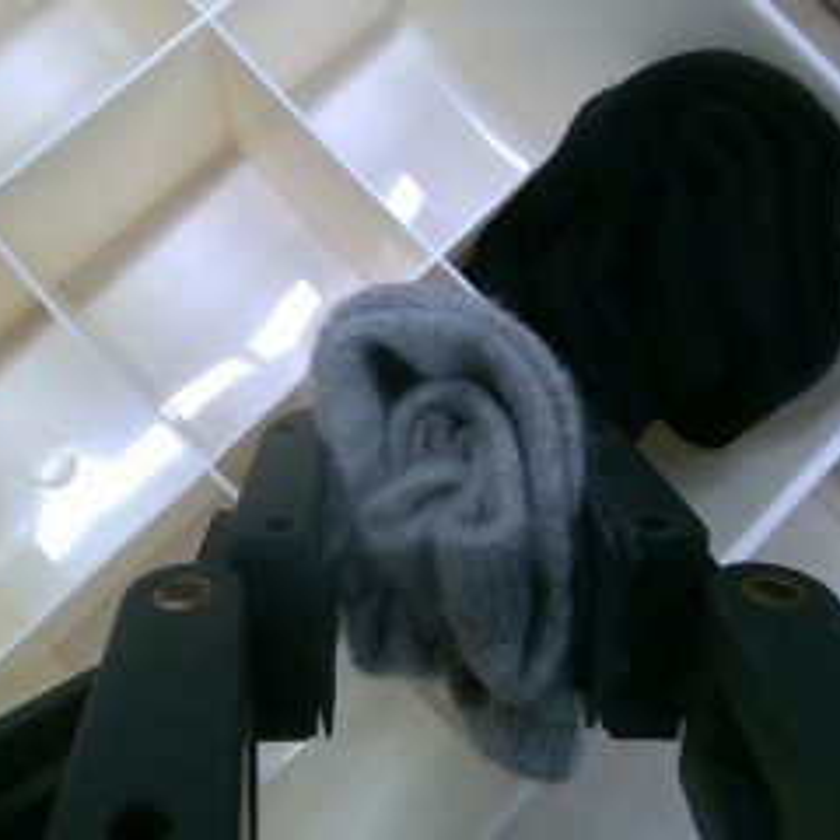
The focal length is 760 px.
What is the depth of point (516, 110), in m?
0.19
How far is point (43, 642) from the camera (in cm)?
15.3
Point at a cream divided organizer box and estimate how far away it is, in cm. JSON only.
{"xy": [5, 218], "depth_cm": 14.4}
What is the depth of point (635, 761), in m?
0.18
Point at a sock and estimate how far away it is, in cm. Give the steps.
Location: (666, 246)
Endpoints: (572, 124), (820, 372)
Apparent span = √((820 − 572)² + (372 − 124)²) = 351 px
Physical span ≈ 5.8 cm
Distance = focal length × physical span ÷ apparent span = 760 × 5.8 ÷ 351 = 12.6 cm
